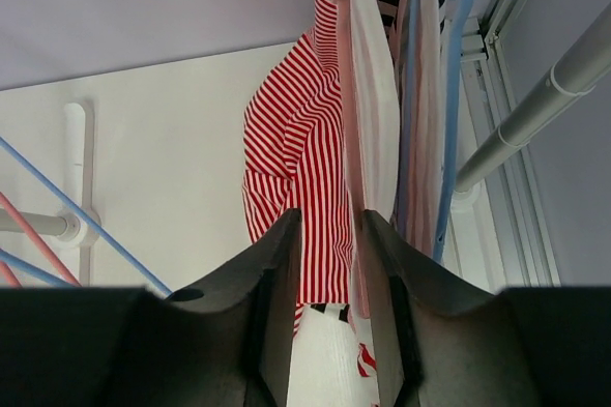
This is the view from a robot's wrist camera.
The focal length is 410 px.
Distance, please: fingertips to the rail seen at x=580, y=55. A rough figure will do.
Answer: approximately 13 cm
